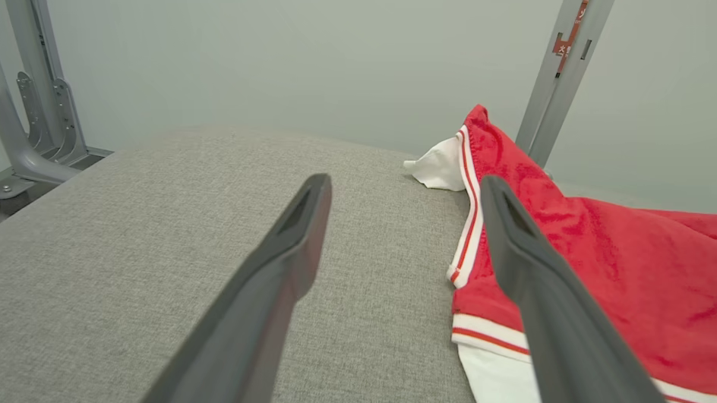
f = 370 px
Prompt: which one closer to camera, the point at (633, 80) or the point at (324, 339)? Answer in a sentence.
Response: In the comparison between the point at (633, 80) and the point at (324, 339), the closer to the camera is the point at (324, 339).

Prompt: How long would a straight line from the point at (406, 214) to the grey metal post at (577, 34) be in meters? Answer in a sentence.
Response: Going straight from the point at (406, 214) to the grey metal post at (577, 34) covers 0.508 meters.

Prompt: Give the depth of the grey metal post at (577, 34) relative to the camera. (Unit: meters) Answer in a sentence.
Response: The distance from the camera to the grey metal post at (577, 34) comes out to 0.574 meters.

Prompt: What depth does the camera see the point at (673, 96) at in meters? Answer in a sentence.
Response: The camera is separated from the point at (673, 96) by 0.588 meters.

